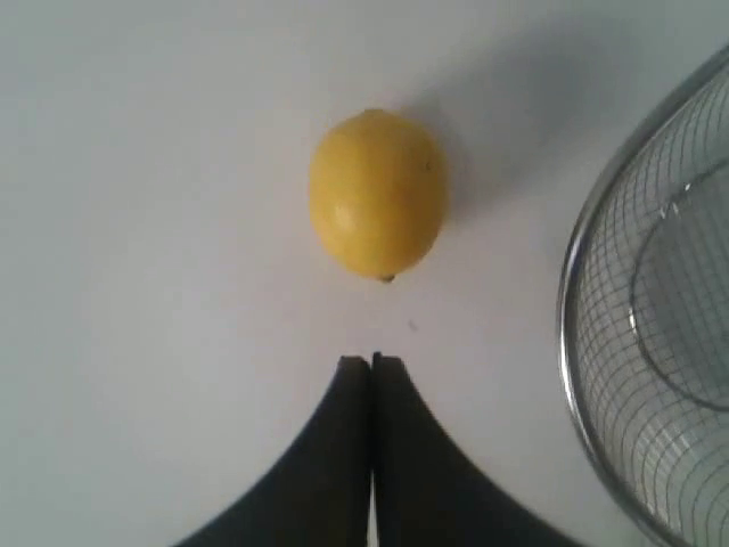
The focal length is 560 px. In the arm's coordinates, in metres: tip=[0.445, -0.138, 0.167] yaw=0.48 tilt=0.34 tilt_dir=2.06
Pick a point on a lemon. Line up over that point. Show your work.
Lemon: at (378, 194)
Spot straight below the gripper: (367, 309)
Offset right in the image ≈ 0.004 m
Offset up in the image ≈ 0.050 m
Image right, in the arm's axes = (cos(yaw), sin(yaw)) = (cos(0.48), sin(0.48)) = (0.887, 0.462)
Image up, in the arm's axes = (-sin(yaw), cos(yaw)) = (-0.462, 0.887)
Move = offset right × image right + offset up × image up = 0.004 × (0.887, 0.462) + 0.050 × (-0.462, 0.887) = (-0.020, 0.046) m
Goal = tip + move = (0.445, -0.138) + (-0.020, 0.046) = (0.425, -0.092) m
Distance to move = √((-0.020)² + 0.046²) = 0.050 m
Lined up before the move (within 0.02 m)? 0.050 ≥ 0.02, so no
